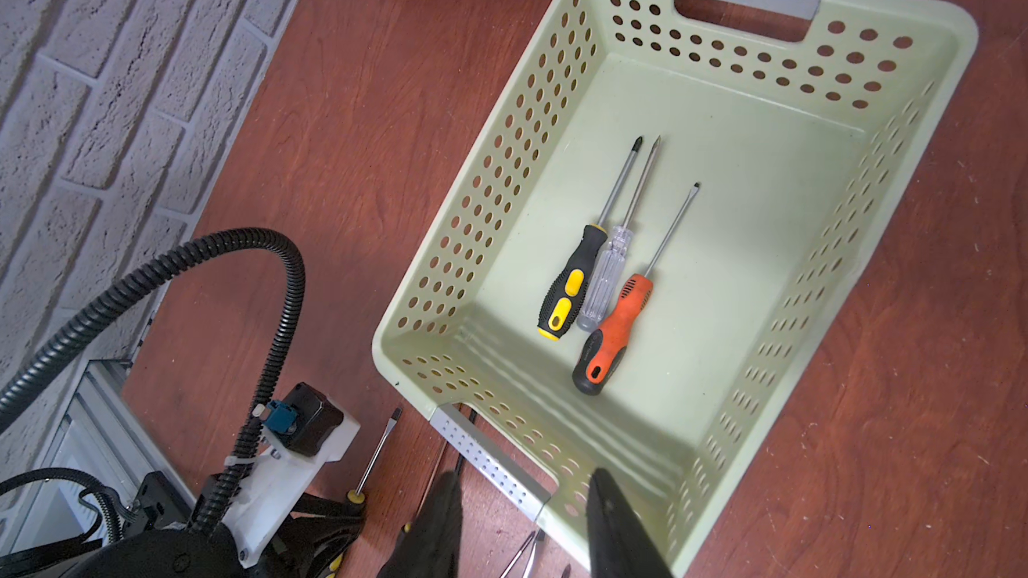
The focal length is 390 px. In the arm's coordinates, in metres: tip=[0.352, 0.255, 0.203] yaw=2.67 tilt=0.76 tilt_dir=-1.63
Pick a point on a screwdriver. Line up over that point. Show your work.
Screwdriver: at (563, 300)
Where the gripper would land: (632, 414)
Error right in the image ≈ -0.042 m
Error up in the image ≈ 0.073 m
Image right, in the arm's axes = (cos(yaw), sin(yaw)) = (cos(2.67), sin(2.67)) = (-0.891, 0.454)
Image up, in the arm's axes = (-sin(yaw), cos(yaw)) = (-0.454, -0.891)
Move = error right × image right + error up × image up = -0.042 × (-0.891, 0.454) + 0.073 × (-0.454, -0.891) = (0.004, -0.084) m
New position = tip + move = (0.352, 0.255) + (0.004, -0.084) = (0.356, 0.171) m
Distance to move = √(0.004² + (-0.084)²) = 0.084 m
Lined up before moving (within 0.02 m)? 0.084 ≥ 0.02, so no
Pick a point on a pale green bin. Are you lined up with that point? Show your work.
Pale green bin: at (799, 126)
Where the gripper would land: (632, 414)
Error right in the image ≈ 0.120 m
Error up in the image ≈ 0.179 m
Image right, in the arm's axes = (cos(yaw), sin(yaw)) = (cos(2.67), sin(2.67)) = (-0.891, 0.454)
Image up, in the arm's axes = (-sin(yaw), cos(yaw)) = (-0.454, -0.891)
Move = error right × image right + error up × image up = 0.120 × (-0.891, 0.454) + 0.179 × (-0.454, -0.891) = (-0.188, -0.105) m
New position = tip + move = (0.352, 0.255) + (-0.188, -0.105) = (0.164, 0.150) m
Distance to move = √((-0.188)² + (-0.105)²) = 0.215 m
Lined up (within 0.02 m)? 0.215 ≥ 0.02, so no
